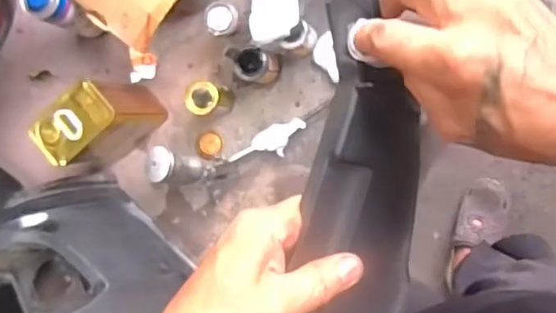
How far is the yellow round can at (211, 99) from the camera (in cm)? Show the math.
Edge pixels: (183, 98), (233, 98)
Physical size ≈ 10.9 cm
Apparent size = 233 − 183 = 50 px
Focal length ≈ 590 px
Depth = focal length × physical size ÷ apparent size = 590 × 10.9 ÷ 50 = 128.6 cm
